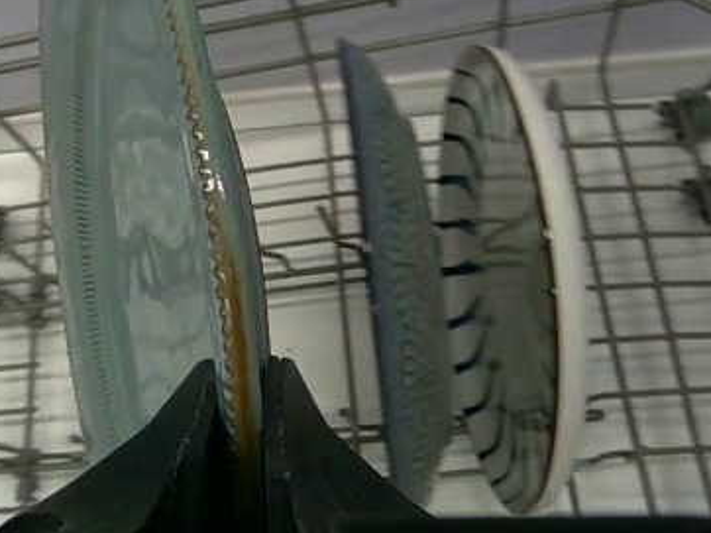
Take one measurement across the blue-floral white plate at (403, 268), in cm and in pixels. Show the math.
Real span ≈ 15.6 cm
Edge pixels: (378, 69), (430, 494)
Apparent span = √((430 − 378)² + (494 − 69)²) = 428 px
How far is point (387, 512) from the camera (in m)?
0.08
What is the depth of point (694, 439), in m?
0.40
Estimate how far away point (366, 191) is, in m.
0.25
